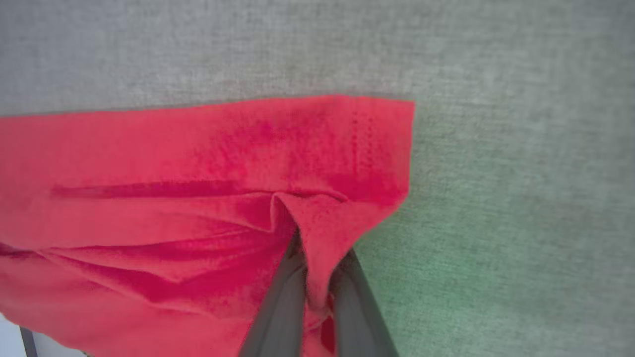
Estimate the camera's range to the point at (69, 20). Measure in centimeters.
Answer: 10.4 centimeters
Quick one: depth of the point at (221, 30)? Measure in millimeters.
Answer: 90 millimeters
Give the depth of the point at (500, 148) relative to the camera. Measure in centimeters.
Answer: 7.8 centimeters
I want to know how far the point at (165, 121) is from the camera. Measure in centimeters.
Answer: 9.8 centimeters
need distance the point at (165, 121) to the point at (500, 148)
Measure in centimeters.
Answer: 12.3 centimeters
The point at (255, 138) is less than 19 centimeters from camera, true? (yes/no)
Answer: Yes
